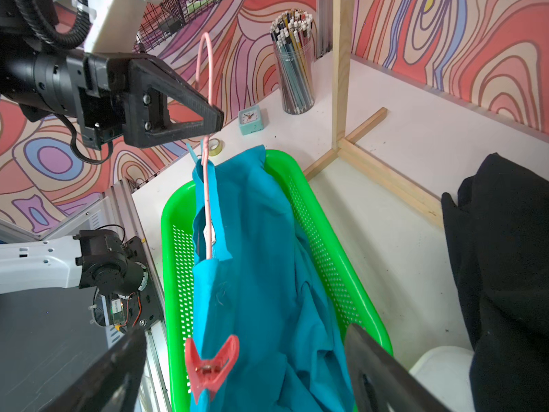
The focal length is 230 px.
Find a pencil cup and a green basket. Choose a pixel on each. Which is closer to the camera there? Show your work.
Pencil cup: at (293, 55), depth ≈ 48.3 cm
Green basket: at (355, 309), depth ≈ 29.0 cm
Compare the depths: 29.0 < 48.3
Answer: green basket
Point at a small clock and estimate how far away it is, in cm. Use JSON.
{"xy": [249, 121], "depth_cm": 60.0}
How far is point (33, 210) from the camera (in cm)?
58.6
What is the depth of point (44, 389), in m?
0.426
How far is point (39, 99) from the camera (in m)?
0.209
